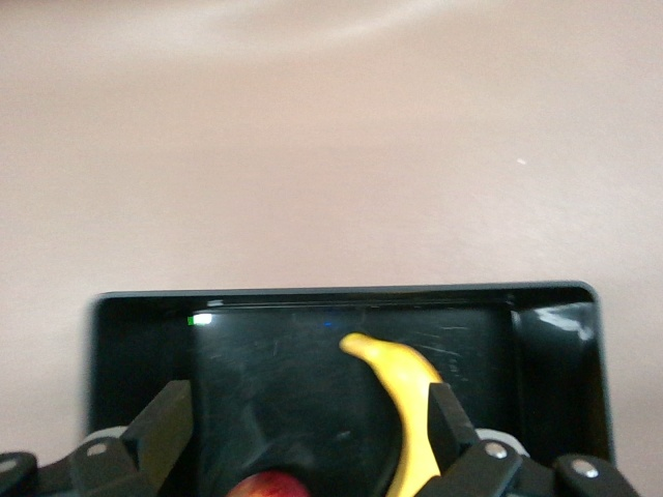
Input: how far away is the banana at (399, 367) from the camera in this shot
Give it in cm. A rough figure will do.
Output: Approx. 31 centimeters
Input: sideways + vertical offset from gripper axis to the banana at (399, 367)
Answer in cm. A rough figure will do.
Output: Right by 6 centimeters and down by 4 centimeters
